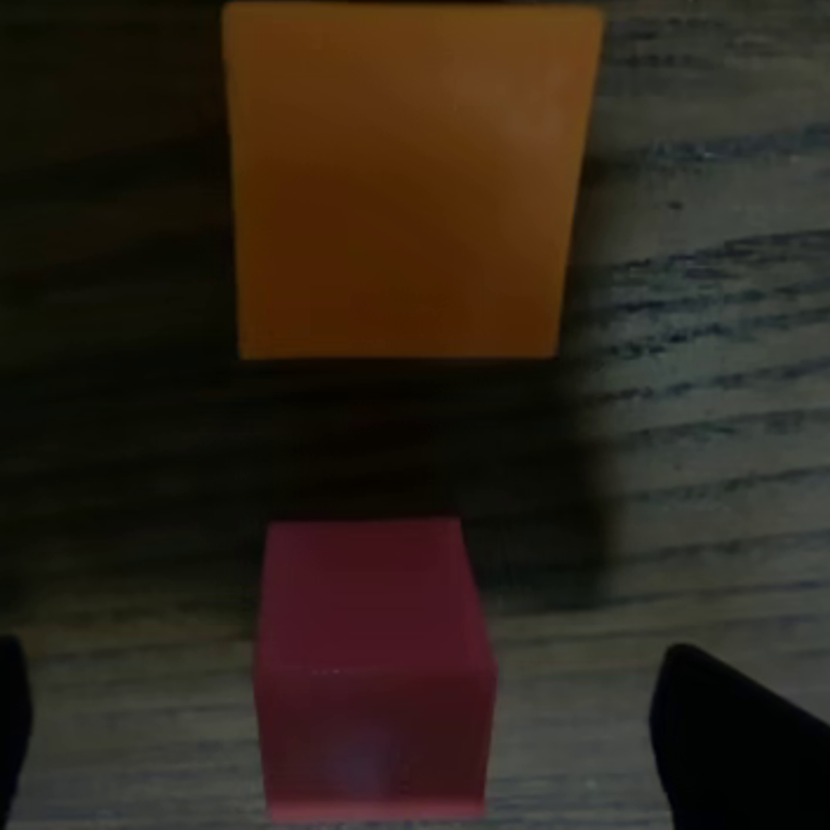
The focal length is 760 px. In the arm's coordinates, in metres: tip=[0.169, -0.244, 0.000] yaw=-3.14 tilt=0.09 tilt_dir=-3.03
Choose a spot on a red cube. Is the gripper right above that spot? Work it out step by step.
Red cube: at (372, 666)
Going straight down, the gripper lands at: (333, 690)
Gap right in the picture: about 0.004 m
Gap up in the picture: about 0.017 m
Picture right, in the arm's axes = (cos(yaw), sin(yaw)) = (cos(-3.14), sin(-3.14)) = (-1.000, -0.002)
Picture up, in the arm's axes = (-sin(yaw), cos(yaw)) = (0.002, -1.000)
Move = gap right * picture right + gap up * picture up = 0.004 * (-1.000, -0.002) + 0.017 * (0.002, -1.000) = (-0.004, -0.017) m
Goal = tip + move = (0.169, -0.244) + (-0.004, -0.017) = (0.165, -0.261) m
Distance to move = sqrt((-0.004)^2 + (-0.017)^2) = 0.017 m
Lined up (within 0.02 m)? 0.017 < 0.02, so yes
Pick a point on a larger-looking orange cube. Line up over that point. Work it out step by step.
Larger-looking orange cube: at (405, 177)
Going straight down, the gripper lands at: (333, 690)
Gap right in the picture: about 0.006 m
Gap up in the picture: about 0.065 m
Picture right, in the arm's axes = (cos(yaw), sin(yaw)) = (cos(-3.14), sin(-3.14)) = (-1.000, -0.002)
Picture up, in the arm's axes = (-sin(yaw), cos(yaw)) = (0.002, -1.000)
Move = gap right * picture right + gap up * picture up = 0.006 * (-1.000, -0.002) + 0.065 * (0.002, -1.000) = (-0.006, -0.065) m
Goal = tip + move = (0.169, -0.244) + (-0.006, -0.065) = (0.163, -0.309) m
Distance to move = sqrt((-0.006)^2 + (-0.065)^2) = 0.065 m
Already lined up (within 0.02 m)? 0.065 >= 0.02, so no
